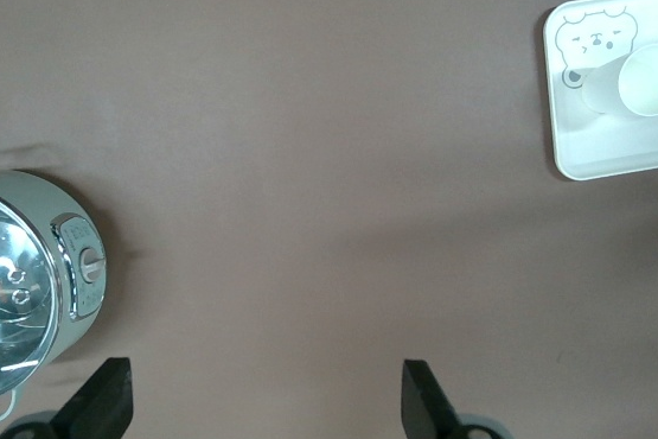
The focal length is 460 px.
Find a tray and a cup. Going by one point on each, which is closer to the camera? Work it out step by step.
Tray: pixel (591, 32), depth ≈ 56.8 cm
Cup: pixel (630, 86), depth ≈ 49.8 cm
Comparison: 49.8 < 56.8
Closer: cup
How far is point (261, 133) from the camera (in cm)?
58.9
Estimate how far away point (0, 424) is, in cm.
64.0
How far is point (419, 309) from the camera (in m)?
0.620
